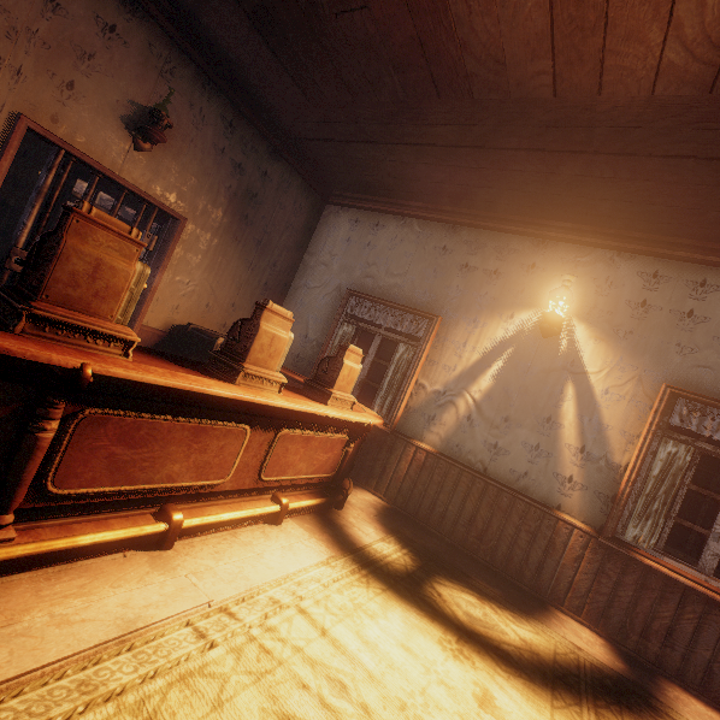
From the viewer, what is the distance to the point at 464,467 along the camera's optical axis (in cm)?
450

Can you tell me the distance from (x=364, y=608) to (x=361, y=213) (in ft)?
17.6

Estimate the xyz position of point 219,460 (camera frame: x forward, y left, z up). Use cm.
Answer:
(245, 89, -64)

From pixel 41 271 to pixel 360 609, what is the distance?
8.11ft

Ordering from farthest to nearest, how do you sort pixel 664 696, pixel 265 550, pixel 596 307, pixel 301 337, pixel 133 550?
pixel 301 337, pixel 596 307, pixel 664 696, pixel 265 550, pixel 133 550

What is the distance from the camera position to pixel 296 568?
8.50ft

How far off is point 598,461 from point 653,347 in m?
1.30

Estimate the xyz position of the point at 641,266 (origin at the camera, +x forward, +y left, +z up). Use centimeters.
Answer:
(415, -303, 100)

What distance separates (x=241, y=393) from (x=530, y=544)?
11.4 feet

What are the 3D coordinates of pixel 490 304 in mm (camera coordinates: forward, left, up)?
(4829, -1637, 698)

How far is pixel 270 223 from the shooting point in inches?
225

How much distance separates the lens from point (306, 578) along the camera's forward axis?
2.49 meters

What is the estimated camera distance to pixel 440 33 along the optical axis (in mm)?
2900

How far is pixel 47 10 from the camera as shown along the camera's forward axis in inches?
127

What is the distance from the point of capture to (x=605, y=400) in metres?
4.03

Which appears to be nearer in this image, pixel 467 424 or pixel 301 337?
pixel 467 424

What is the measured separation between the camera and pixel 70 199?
17.5 ft

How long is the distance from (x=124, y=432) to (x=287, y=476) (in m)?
1.49

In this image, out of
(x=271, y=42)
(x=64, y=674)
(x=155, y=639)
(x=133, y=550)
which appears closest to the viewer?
(x=64, y=674)

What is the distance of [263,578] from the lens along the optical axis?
7.67 feet

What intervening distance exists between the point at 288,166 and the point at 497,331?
3807 millimetres
